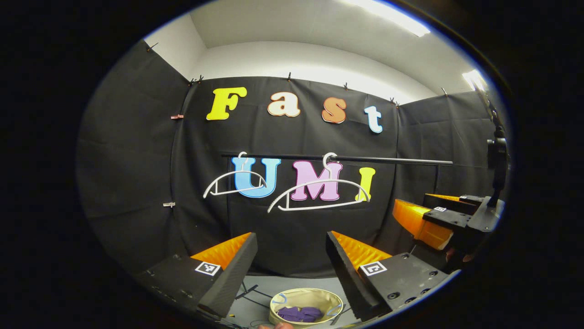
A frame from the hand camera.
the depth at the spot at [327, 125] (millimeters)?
1013 millimeters.
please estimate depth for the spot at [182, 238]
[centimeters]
80.3 centimeters.
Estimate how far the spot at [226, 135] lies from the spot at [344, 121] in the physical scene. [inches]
34.6 inches.
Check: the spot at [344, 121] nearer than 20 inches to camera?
No.
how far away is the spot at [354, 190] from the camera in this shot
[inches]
39.7 inches.
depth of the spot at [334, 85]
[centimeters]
101.4 centimeters.
